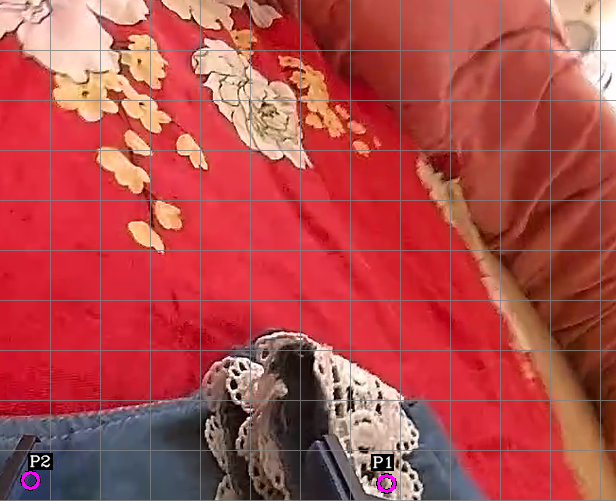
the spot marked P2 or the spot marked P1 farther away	the spot marked P1
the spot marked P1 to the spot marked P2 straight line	102 mm
